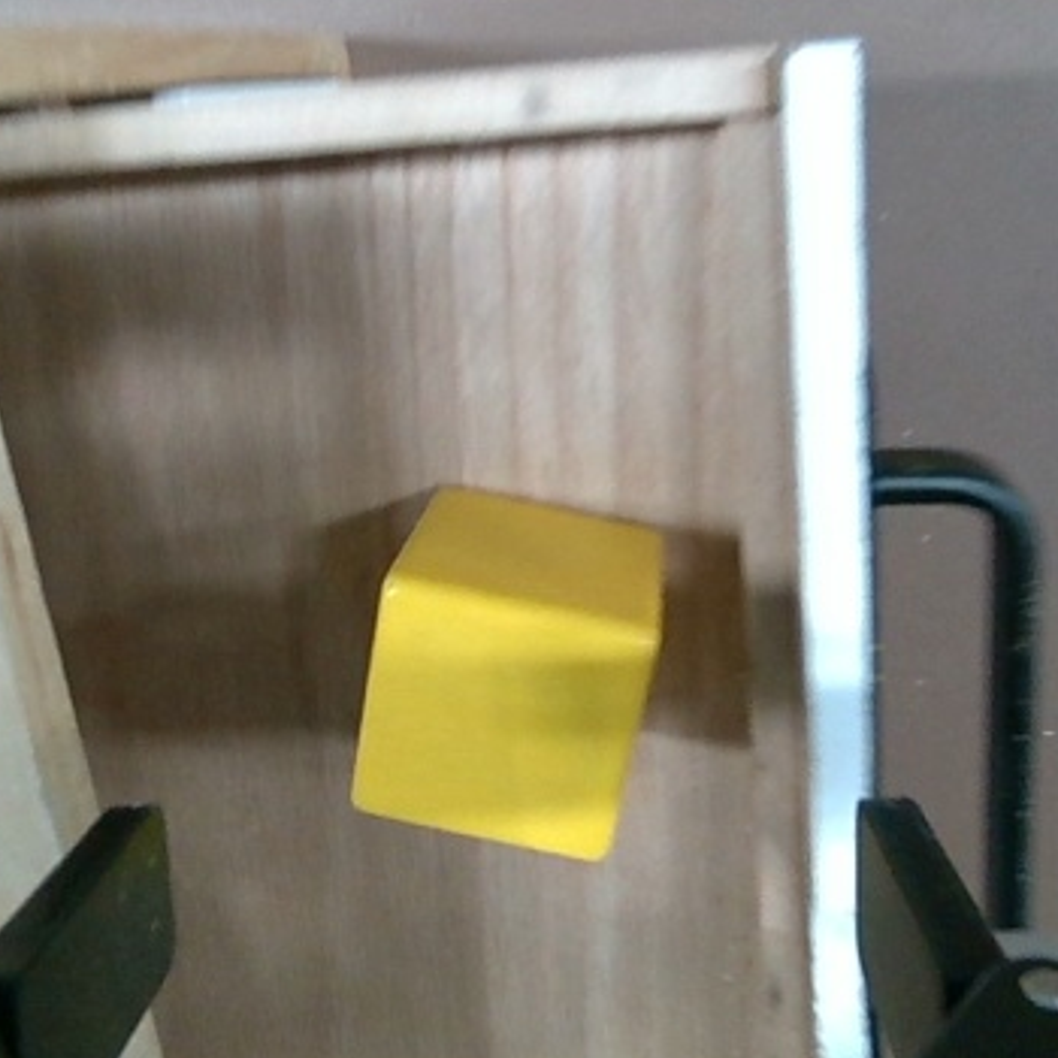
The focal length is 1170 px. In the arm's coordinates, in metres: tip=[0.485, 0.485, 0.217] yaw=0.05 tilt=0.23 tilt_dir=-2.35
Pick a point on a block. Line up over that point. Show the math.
Block: at (512, 669)
Spot straight below the gripper: (563, 684)
Offset right in the picture ≈ -0.009 m
Offset up in the picture ≈ 0.002 m
Picture right, in the arm's axes = (cos(yaw), sin(yaw)) = (cos(0.05), sin(0.05)) = (0.999, 0.050)
Picture up, in the arm's axes = (-sin(yaw), cos(yaw)) = (-0.050, 0.999)
Move = offset right × picture right + offset up × picture up = -0.009 × (0.999, 0.050) + 0.002 × (-0.050, 0.999) = (-0.009, 0.002) m
New position = tip + move = (0.485, 0.485) + (-0.009, 0.002) = (0.476, 0.487) m
Length of the move = √((-0.009)² + 0.002²) = 0.009 m
Already lined up (within 0.02 m)? 0.009 < 0.02, so yes
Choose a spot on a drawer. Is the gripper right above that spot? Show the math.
Drawer: at (524, 346)
Spot straight below the gripper: (563, 684)
Offset right in the picture ≈ -0.016 m
Offset up in the picture ≈ 0.049 m
Picture right, in the arm's axes = (cos(yaw), sin(yaw)) = (cos(0.05), sin(0.05)) = (0.999, 0.050)
Picture up, in the arm's axes = (-sin(yaw), cos(yaw)) = (-0.050, 0.999)
Move = offset right × picture right + offset up × picture up = -0.016 × (0.999, 0.050) + 0.049 × (-0.050, 0.999) = (-0.018, 0.048) m
New position = tip + move = (0.485, 0.485) + (-0.018, 0.048) = (0.467, 0.533) m
Length of the move = √((-0.018)² + 0.048²) = 0.051 m
Lined up (within 0.02 m)? 0.051 ≥ 0.02, so no
